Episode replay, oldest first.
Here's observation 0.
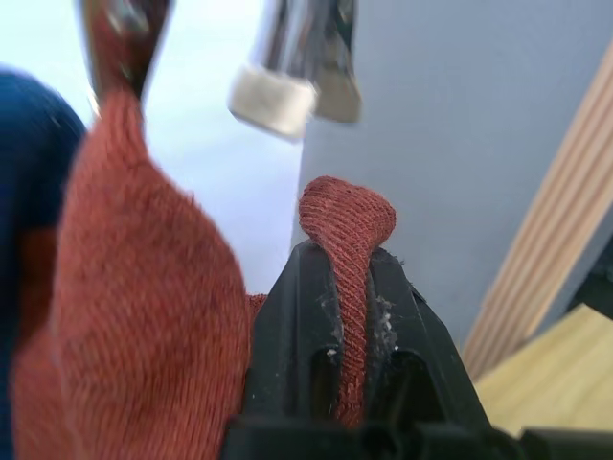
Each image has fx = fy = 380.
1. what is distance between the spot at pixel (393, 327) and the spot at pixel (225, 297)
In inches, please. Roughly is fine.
I'd say 1 inch.
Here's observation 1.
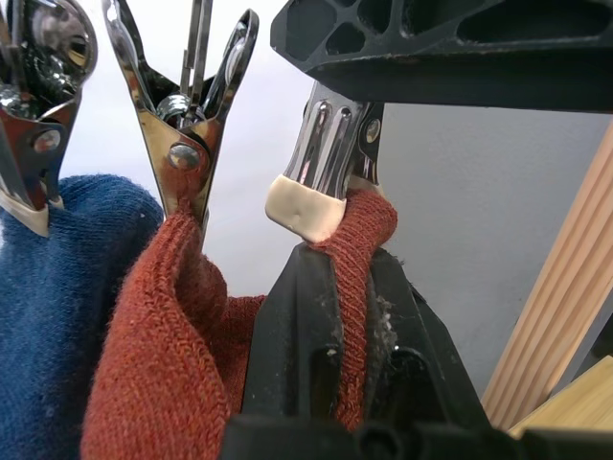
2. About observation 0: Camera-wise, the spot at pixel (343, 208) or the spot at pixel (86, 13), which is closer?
the spot at pixel (86, 13)
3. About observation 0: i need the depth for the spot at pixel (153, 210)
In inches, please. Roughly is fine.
That's 2 inches.
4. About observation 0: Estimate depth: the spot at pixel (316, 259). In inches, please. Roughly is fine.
I'd estimate 3 inches.
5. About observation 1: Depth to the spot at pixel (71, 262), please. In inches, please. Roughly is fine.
Close to 4 inches.
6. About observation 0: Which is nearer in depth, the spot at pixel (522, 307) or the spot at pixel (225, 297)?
The spot at pixel (225, 297) is closest.
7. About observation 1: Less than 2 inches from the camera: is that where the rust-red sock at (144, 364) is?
No
